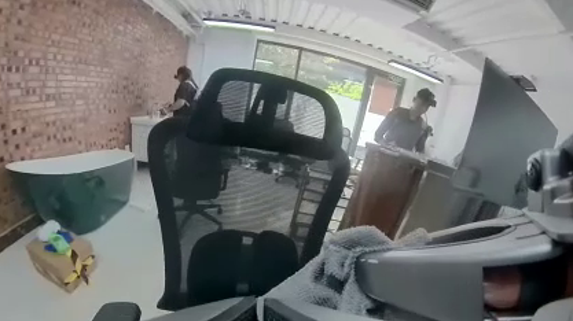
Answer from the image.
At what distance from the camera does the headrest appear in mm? 400
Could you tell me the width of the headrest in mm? 160
